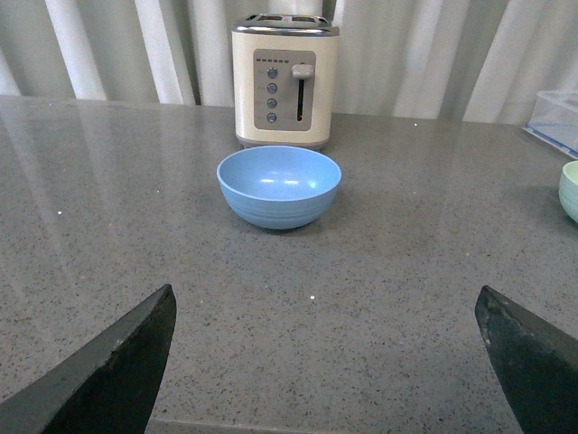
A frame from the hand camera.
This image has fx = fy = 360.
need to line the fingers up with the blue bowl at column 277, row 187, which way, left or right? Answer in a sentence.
I'd say left.
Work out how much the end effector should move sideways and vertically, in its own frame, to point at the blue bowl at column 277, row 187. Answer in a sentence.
Shift 22 millimeters left and 121 millimeters down.
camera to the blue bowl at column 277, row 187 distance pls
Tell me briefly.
Estimated at 456 millimeters.
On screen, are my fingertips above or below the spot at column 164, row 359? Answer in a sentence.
The fingertips appear above the spot at column 164, row 359 in the image.
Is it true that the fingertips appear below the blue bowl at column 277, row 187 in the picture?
Yes.
